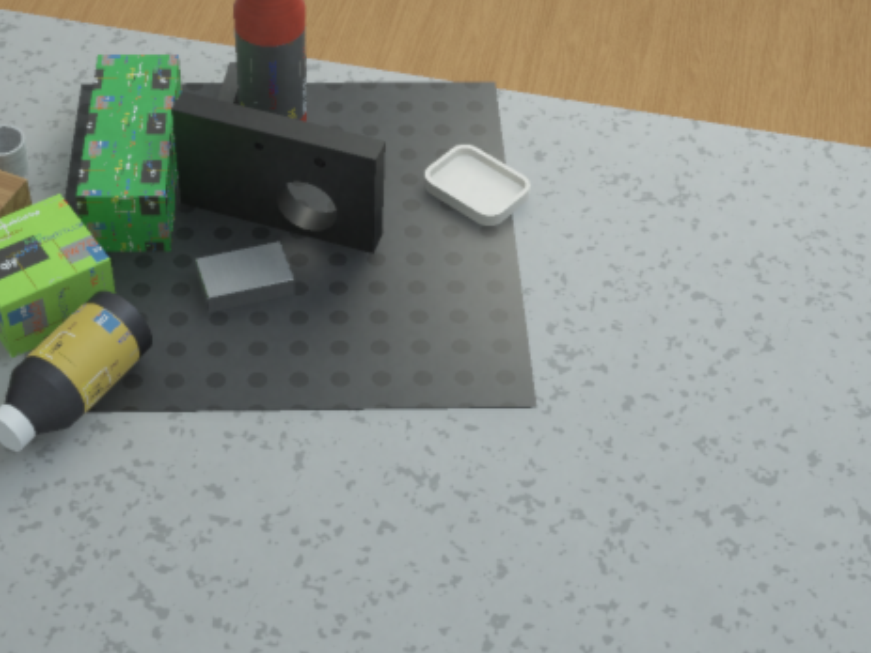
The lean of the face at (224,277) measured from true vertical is 90°.
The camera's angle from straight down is 42°.
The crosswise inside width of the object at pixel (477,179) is 49 mm.
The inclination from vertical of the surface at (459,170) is 89°.
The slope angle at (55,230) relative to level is 0°.
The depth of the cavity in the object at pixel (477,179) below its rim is 8 mm.
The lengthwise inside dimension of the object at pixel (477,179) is 68 mm.
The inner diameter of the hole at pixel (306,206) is 48 mm.
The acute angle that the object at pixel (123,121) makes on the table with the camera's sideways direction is 87°.
